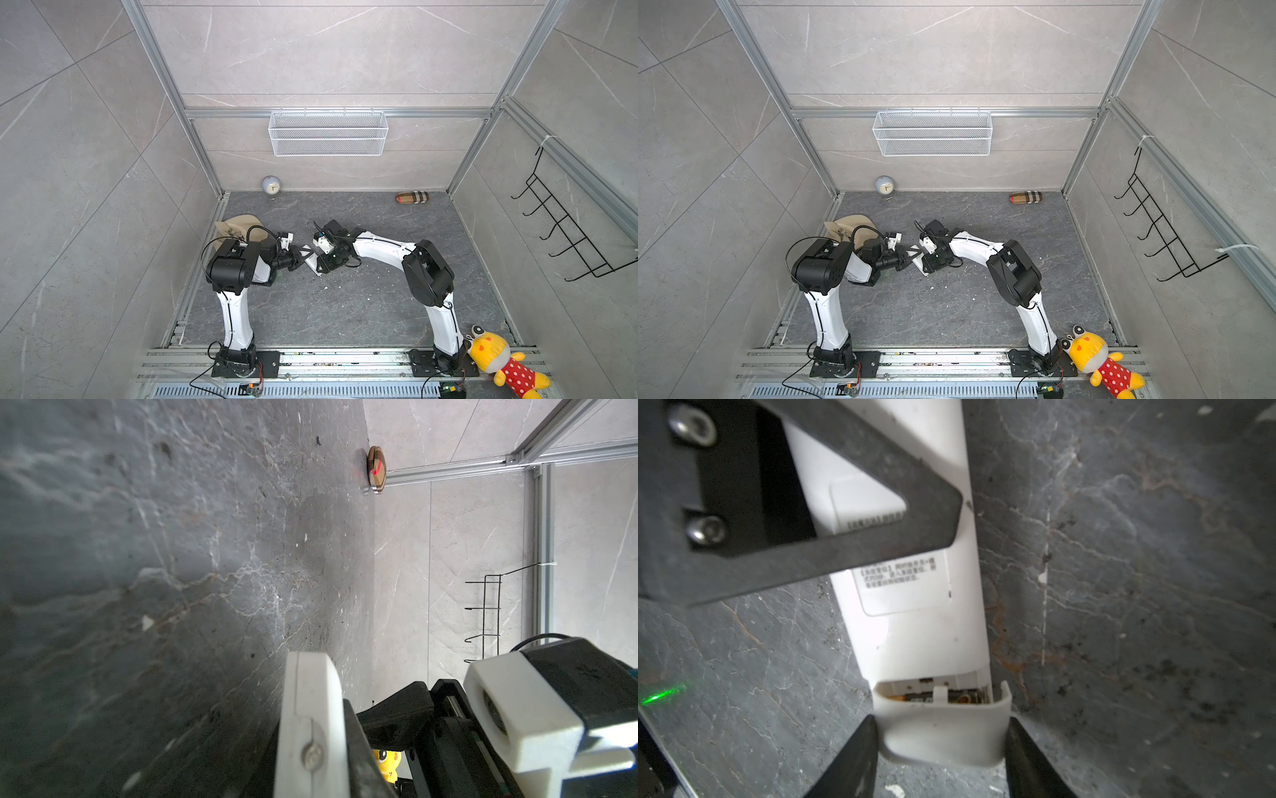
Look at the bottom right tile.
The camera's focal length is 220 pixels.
Could you estimate how much farther the white battery cover at pixel x=941, y=740 is from the camera than the spot at pixel x=721, y=579 (inches)? Roughly is fine.
1 inch farther.
Would the batteries at pixel x=910, y=697 be more than 6 inches from the camera in this shot? Reply YES or NO.
NO.
From where this photo was taken, how far away is the remote control at pixel x=921, y=633 (inches)? Roughly is fine.
Maybe 3 inches.
Distance of the spot at pixel x=713, y=734 from the lens (inches)? Roughly is fine.
About 8 inches from the camera.
